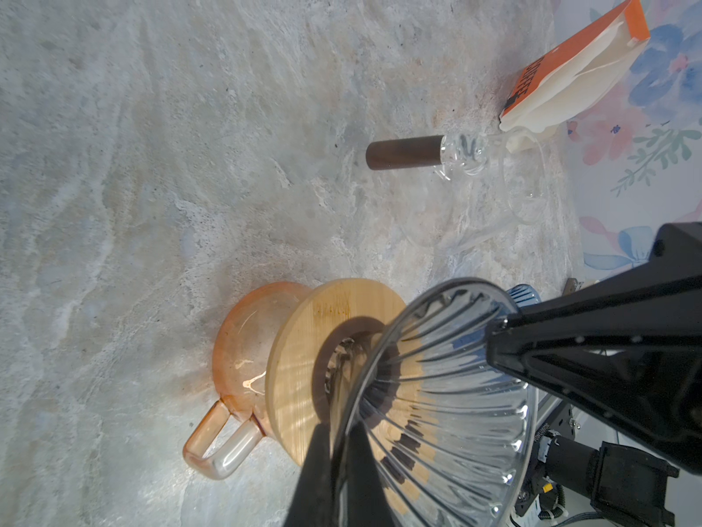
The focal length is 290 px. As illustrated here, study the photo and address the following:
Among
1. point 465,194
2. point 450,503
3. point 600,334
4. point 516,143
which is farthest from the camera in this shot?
point 516,143

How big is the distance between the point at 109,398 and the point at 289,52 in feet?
0.91

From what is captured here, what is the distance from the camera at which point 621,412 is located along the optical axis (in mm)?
118

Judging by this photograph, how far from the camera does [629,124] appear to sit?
1.807ft

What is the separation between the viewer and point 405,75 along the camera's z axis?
333 mm

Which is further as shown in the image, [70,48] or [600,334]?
[70,48]

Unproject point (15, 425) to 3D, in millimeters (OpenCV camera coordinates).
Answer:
(-183, 83, 150)

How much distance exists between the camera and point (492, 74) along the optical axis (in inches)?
17.13

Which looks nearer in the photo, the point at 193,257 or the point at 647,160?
the point at 193,257

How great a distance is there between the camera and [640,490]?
363 mm

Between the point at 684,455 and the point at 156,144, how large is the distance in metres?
0.30

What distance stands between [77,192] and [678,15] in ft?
2.62

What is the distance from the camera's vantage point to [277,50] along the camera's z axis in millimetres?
247

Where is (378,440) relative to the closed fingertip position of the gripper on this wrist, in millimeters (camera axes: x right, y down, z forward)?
(19, 30, 54)

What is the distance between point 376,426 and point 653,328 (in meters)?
0.12

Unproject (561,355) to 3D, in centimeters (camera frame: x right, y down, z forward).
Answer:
(8.5, 3.5, 12.4)

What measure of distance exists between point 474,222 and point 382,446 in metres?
0.32

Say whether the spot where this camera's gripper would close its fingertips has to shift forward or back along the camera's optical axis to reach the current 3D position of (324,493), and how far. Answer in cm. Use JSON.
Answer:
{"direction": "back", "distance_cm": 2.8}

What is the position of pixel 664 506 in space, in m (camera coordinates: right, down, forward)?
(0.359, 0.260, 0.350)

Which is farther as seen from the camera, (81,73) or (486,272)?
(486,272)

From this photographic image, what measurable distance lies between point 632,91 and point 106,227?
775 mm

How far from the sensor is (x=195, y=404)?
20.1 cm

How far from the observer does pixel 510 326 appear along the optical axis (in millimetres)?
129

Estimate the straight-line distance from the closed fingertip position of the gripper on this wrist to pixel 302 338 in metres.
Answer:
0.06

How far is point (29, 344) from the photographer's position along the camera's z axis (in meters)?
0.15

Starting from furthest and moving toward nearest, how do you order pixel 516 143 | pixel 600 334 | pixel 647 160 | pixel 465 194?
pixel 647 160 > pixel 516 143 > pixel 465 194 > pixel 600 334

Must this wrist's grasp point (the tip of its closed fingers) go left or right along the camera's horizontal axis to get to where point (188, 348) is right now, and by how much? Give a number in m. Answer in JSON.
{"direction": "left", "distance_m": 0.109}
